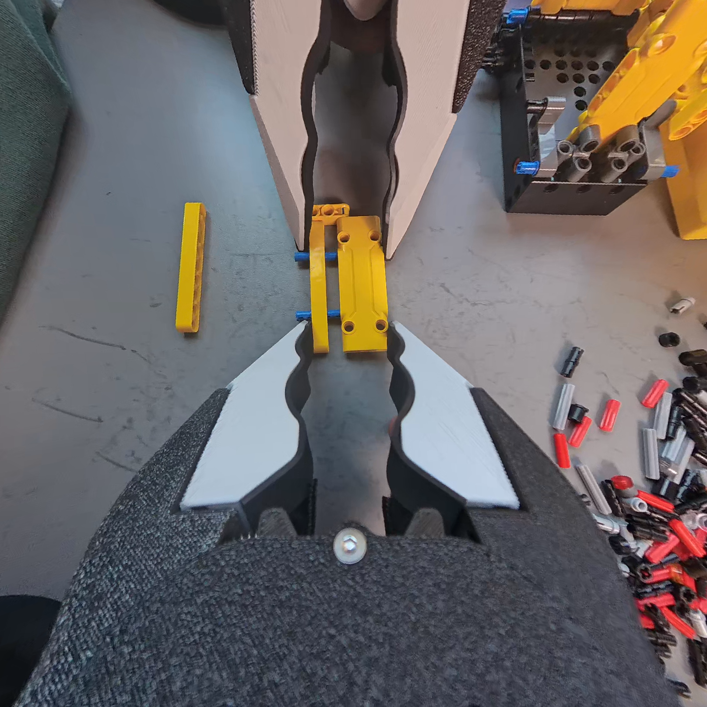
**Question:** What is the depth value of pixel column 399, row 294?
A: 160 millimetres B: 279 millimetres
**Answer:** A

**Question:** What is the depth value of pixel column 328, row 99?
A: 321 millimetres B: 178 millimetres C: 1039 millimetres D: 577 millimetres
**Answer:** B

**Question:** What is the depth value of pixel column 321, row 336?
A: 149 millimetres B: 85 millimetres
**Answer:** A

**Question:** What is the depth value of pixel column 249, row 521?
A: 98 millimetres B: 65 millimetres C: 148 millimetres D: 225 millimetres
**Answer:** B

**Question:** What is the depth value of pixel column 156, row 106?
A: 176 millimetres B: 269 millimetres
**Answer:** A

